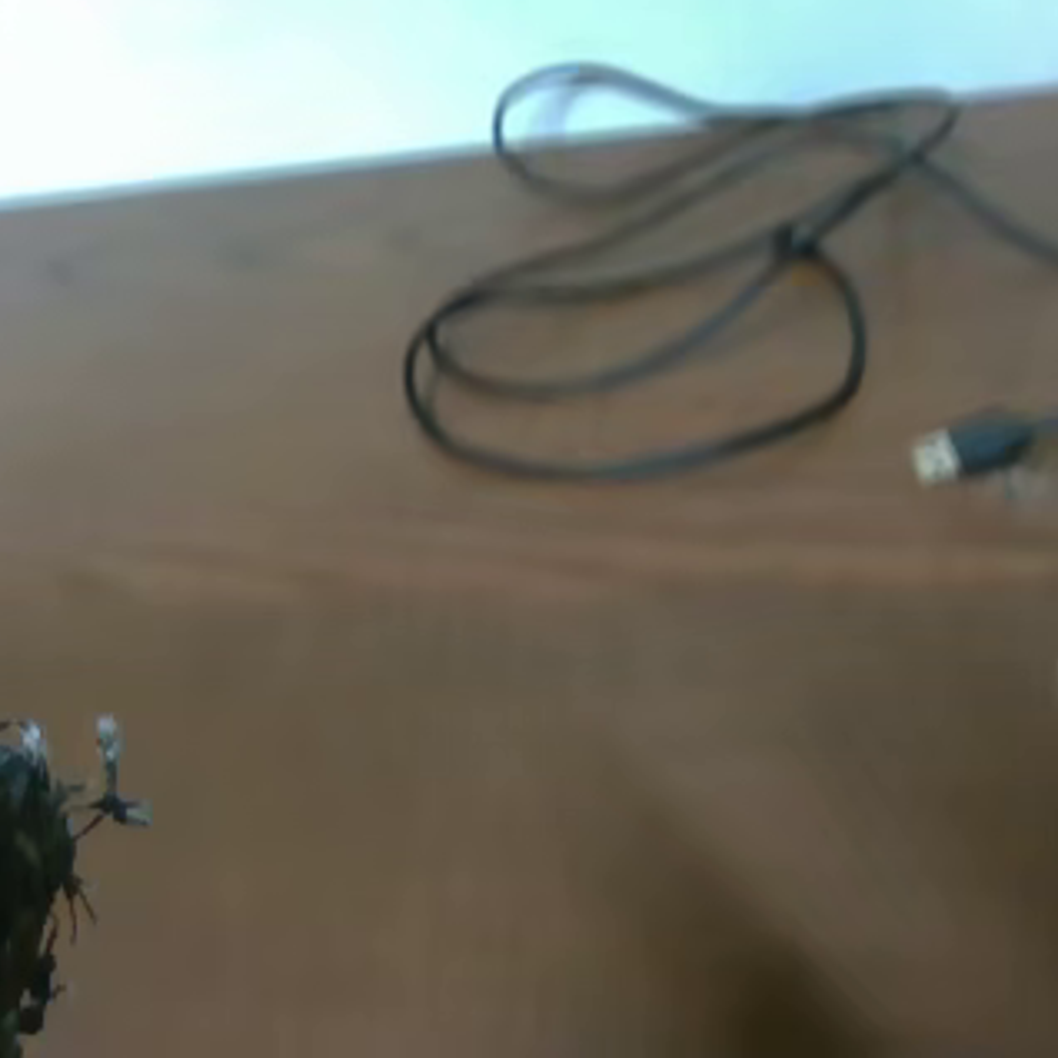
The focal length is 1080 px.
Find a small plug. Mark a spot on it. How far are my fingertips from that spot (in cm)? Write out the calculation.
Where the fingertips would meet: at (566, 851), depth ≈ 9.5 cm
Small plug: at (983, 444), depth ≈ 32.4 cm
Ahead = object depth - fingertip depth = 32.4 - 9.5 = 22.9 cm
Right of the fingertips ≈ 12.4 cm
Down from the fingertips ≈ -3.8 cm
Total distance = √(ahead² + right² + down²) = √(22.9² + 12.4² + (-3.8)²) = 26.3 cm
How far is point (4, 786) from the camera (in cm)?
8.9
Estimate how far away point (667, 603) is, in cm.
31.1
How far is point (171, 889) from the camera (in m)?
0.26
